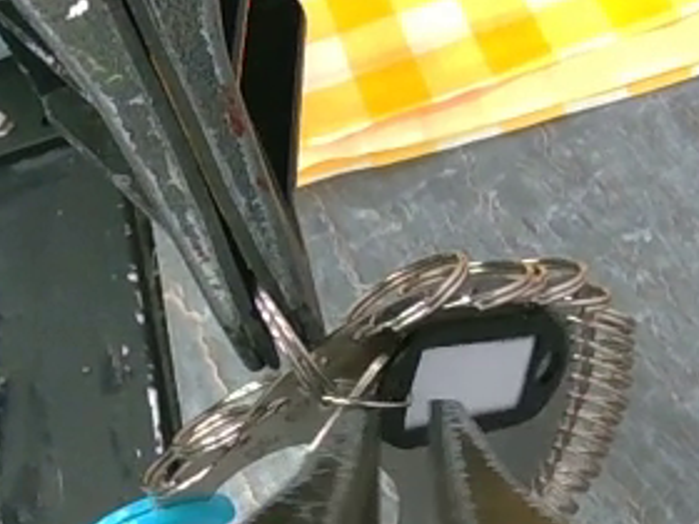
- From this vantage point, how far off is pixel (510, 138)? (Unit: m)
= 0.382
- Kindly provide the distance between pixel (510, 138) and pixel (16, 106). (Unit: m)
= 0.215
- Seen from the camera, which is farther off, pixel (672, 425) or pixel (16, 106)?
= pixel (16, 106)
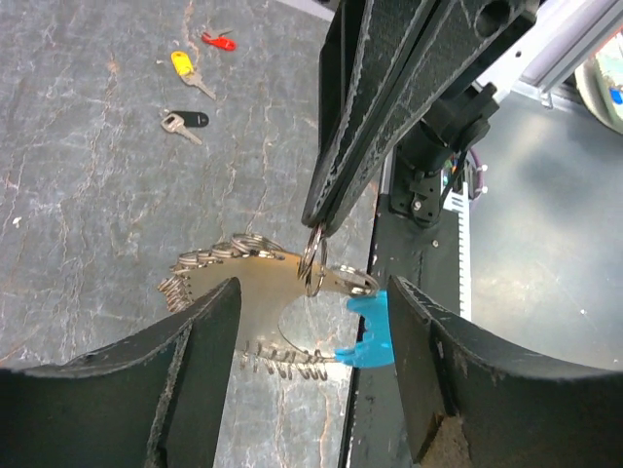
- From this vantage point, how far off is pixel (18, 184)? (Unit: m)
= 0.374
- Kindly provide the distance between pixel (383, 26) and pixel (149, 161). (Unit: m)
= 0.384
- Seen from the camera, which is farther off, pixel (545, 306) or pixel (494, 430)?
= pixel (545, 306)
